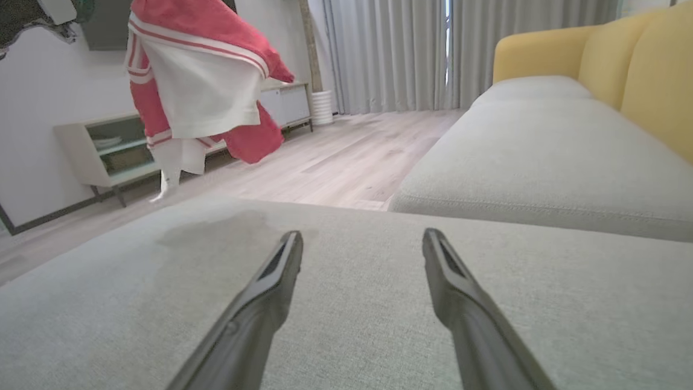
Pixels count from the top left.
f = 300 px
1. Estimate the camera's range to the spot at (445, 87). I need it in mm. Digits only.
3442
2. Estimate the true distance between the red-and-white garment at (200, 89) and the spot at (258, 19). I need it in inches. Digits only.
120.8
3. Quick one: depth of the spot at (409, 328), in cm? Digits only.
21.5
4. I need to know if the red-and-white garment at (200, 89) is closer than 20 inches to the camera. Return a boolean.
true
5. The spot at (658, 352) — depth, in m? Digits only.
0.167
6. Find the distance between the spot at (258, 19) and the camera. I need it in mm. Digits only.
2917
